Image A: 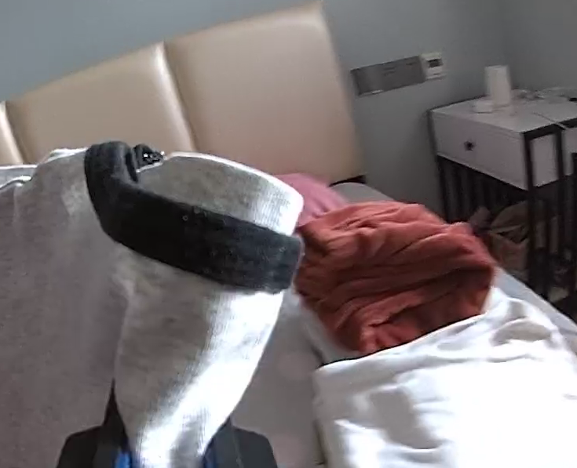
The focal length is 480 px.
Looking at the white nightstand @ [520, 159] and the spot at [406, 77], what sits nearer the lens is the white nightstand @ [520, 159].
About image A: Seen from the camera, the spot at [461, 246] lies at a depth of 54.7 cm.
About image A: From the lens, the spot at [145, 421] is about 8.5 cm away.
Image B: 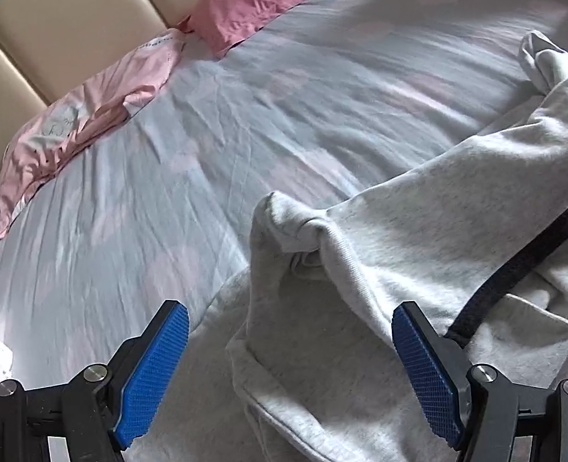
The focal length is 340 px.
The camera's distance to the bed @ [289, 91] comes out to 39.4 cm.
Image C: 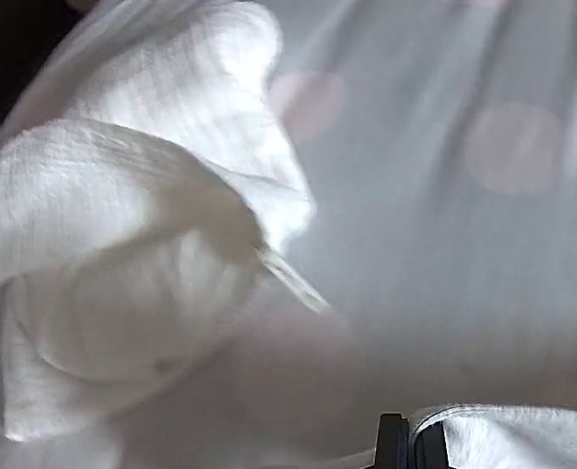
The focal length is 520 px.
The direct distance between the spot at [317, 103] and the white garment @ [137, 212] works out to 14.1 cm.
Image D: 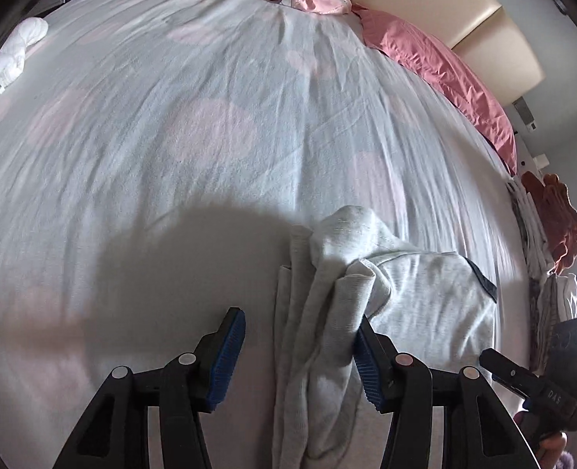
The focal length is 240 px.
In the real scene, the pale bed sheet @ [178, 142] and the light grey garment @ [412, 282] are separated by 18.6 cm, point to point.
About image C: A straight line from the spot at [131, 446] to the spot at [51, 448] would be 6.5 cm long.
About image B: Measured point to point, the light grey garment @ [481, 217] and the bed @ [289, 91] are 30.5 cm apart.
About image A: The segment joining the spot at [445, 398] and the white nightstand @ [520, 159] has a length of 94.9 cm.
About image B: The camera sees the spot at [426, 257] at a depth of 17.0 cm.
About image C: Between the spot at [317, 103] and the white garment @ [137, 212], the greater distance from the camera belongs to the spot at [317, 103].
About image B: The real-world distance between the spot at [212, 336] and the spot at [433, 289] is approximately 16.1 cm.
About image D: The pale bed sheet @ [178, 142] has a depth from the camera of 14.5 cm.
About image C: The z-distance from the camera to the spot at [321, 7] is 40.7 cm.
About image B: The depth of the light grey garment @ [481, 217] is 15.9 cm.
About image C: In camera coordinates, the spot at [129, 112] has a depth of 30.0 cm.
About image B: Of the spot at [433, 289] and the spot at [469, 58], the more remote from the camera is the spot at [469, 58].
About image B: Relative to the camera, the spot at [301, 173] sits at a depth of 30.0 cm.
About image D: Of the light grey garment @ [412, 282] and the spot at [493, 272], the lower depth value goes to the light grey garment @ [412, 282].
